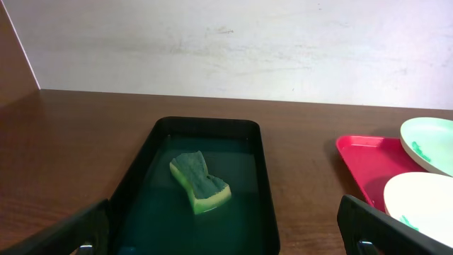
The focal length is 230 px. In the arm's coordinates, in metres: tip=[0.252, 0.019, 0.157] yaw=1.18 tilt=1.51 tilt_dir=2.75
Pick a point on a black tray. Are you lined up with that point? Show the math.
Black tray: pixel (261, 170)
Going straight down, the gripper lands: below the image
Offset right in the image ≈ 0.057 m
Offset up in the image ≈ 0.204 m
Image right, in the arm's axes = (cos(yaw), sin(yaw)) = (cos(1.18), sin(1.18)) = (0.381, 0.925)
Image up, in the arm's axes = (-sin(yaw), cos(yaw)) = (-0.925, 0.381)
Move = offset right × image right + offset up × image up = 0.057 × (0.381, 0.925) + 0.204 × (-0.925, 0.381) = (-0.167, 0.130) m
Target = tip + move = (0.252, 0.019) + (-0.167, 0.130) = (0.085, 0.149) m
Length of the move = √((-0.167)² + 0.130²) = 0.212 m
Lined up (within 0.02 m)? 0.212 ≥ 0.02, so no
